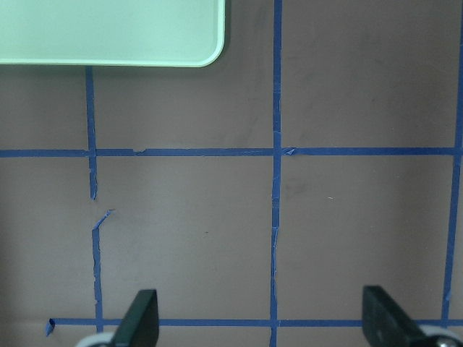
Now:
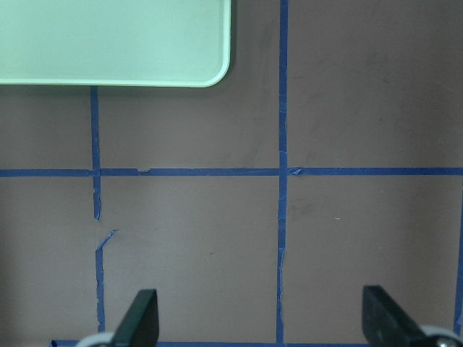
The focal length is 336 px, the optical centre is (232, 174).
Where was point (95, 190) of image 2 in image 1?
[91, 170]
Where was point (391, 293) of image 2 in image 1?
[382, 270]
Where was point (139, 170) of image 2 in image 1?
[134, 151]
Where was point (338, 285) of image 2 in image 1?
[330, 263]
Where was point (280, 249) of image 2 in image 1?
[274, 227]
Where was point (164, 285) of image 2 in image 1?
[160, 264]
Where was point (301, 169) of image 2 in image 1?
[295, 149]
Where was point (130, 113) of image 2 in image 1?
[125, 93]
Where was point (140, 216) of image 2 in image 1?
[136, 196]
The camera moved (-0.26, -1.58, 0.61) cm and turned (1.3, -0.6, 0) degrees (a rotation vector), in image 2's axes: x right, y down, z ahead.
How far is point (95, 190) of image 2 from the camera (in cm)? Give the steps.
Match in image 1: (91, 170)
Lens distortion: small
With the camera's turn undone = (91, 170) rotated by (-1.3, 0.6, 0) degrees = (95, 178)
Parallax in y = 178 − 190 = -12 px
Pixels from centre = 178 − 174 = 4 px
Depth = (focal length × move down − pixels from centre × move ahead) / parallax = (336 × (-1.58) − 4 × 0.61) / (-12) = (-530.88 − 2.44) / (-12) = -533.32 / (-12) = 44.4 cm
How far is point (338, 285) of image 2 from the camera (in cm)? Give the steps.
Match in image 1: (330, 263)
Lens distortion: small
With the camera's turn undone = (330, 263) rotated by (-1.3, 0.6, 0) degrees = (334, 272)
Parallax in y = 272 − 285 = -13 px
Pixels from centre = 272 − 174 = 98 px
Depth = (focal length × move down − pixels from centre × move ahead) / parallax = (336 × (-1.58) − 98 × 0.61) / (-13) = (-530.88 − 59.78) / (-13) = -590.66 / (-13) = 45.4 cm
